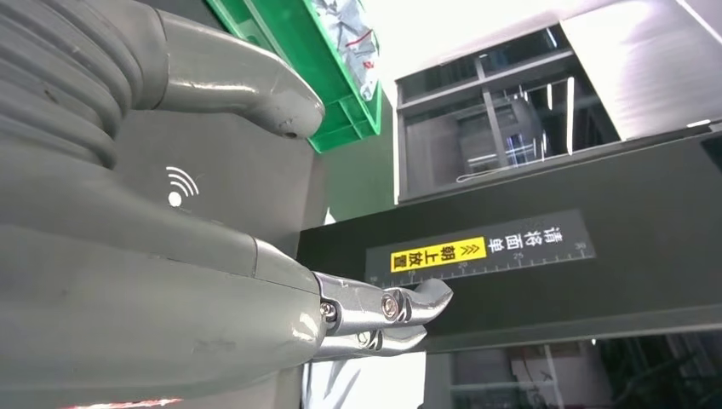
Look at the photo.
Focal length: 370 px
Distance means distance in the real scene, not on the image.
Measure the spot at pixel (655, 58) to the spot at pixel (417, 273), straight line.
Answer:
294.4 centimetres
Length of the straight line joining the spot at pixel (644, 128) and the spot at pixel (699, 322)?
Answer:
249.6 centimetres
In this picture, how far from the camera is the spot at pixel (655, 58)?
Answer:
235.1 centimetres
